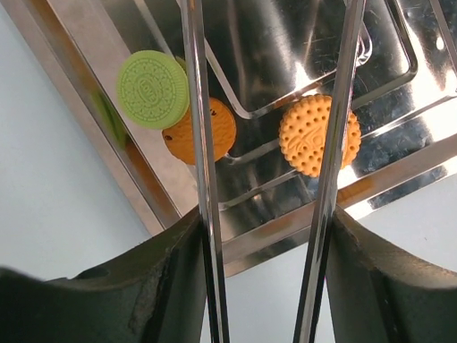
Q: Give me the depth of the darker orange cookie at (x=177, y=136). Answer in centimetres. Roughly is fine.
A: 21
Q: can u tell if the darker orange cookie at (x=177, y=136) is left or right of gripper
A: left
